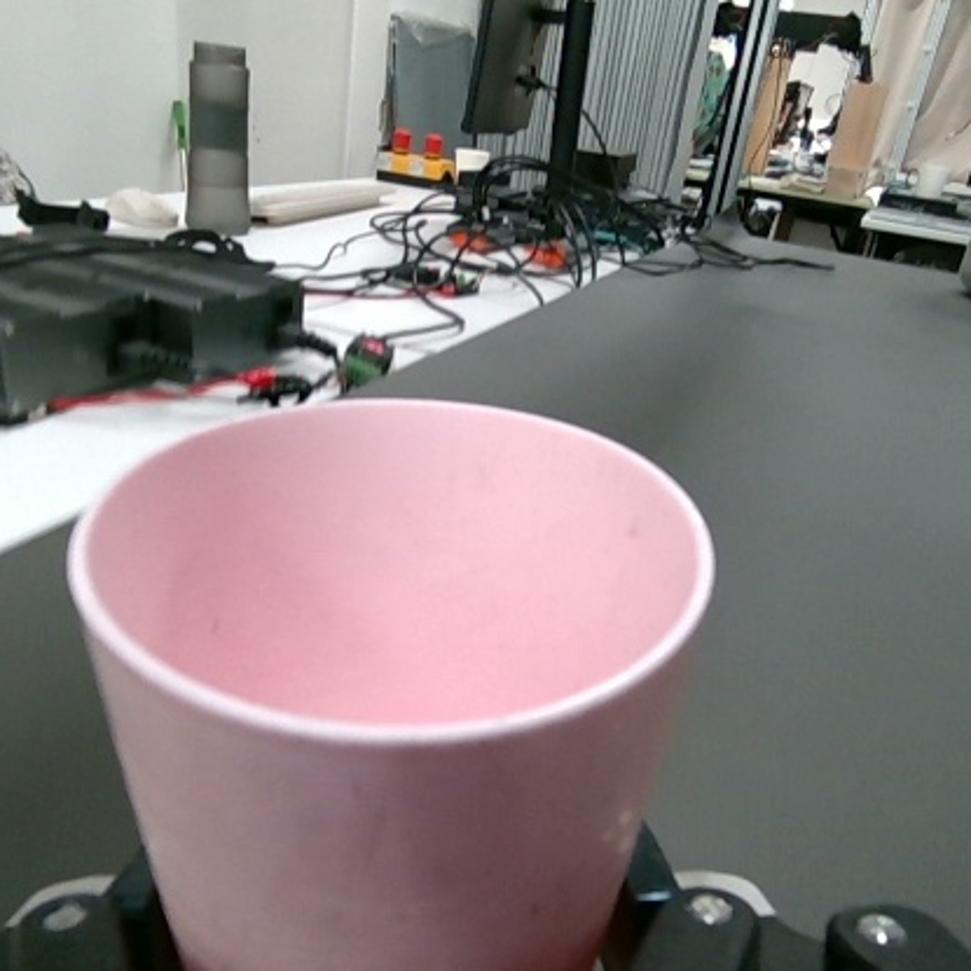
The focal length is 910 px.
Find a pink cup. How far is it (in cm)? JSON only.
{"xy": [389, 630], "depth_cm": 14.5}
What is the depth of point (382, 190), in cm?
159.4
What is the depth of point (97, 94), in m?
2.430
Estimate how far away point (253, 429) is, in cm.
12.6
